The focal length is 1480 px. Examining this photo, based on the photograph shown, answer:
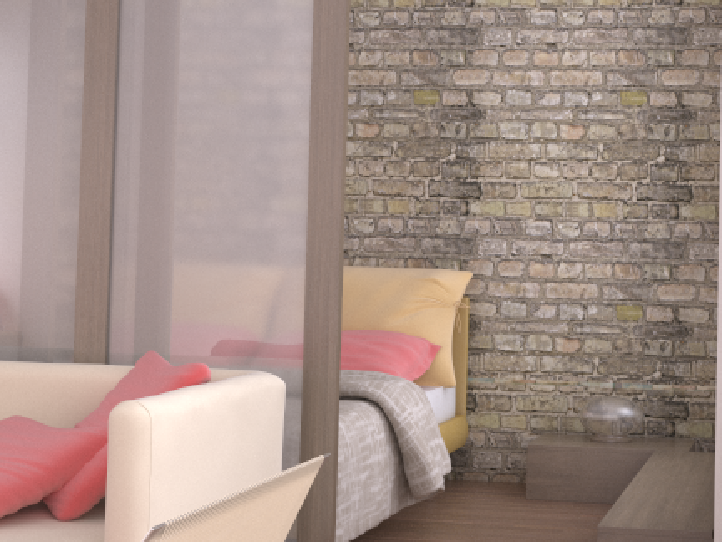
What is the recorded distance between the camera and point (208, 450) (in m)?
3.61

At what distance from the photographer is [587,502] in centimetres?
645

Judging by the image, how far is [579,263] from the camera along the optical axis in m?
6.89

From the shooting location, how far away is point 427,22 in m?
7.09

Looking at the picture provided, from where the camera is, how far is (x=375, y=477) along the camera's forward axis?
17.7 feet

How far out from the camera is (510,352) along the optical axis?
6.99 meters

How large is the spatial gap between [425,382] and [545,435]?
0.62 m

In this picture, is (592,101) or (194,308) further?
(592,101)

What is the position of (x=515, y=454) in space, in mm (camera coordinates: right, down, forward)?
(727, 859, 6988)

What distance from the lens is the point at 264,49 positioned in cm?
432

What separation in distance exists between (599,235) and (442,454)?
1.57m

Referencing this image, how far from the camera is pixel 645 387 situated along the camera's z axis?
6.80 meters

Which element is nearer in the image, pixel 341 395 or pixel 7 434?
pixel 7 434

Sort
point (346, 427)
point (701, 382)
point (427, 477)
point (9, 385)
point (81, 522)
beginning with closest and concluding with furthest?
point (81, 522) → point (9, 385) → point (346, 427) → point (427, 477) → point (701, 382)

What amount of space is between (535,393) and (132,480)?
3.89m

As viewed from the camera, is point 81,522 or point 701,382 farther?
point 701,382

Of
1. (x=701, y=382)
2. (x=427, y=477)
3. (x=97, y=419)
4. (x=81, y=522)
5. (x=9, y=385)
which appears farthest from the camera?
(x=701, y=382)

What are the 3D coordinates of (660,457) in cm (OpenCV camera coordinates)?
(125, 78, 614)

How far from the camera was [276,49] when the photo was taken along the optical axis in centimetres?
431

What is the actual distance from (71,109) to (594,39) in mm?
3073

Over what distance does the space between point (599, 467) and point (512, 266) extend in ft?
3.54

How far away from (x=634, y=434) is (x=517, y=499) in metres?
0.69

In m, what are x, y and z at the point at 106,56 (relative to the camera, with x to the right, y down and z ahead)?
(-0.74, -0.63, 4.45)
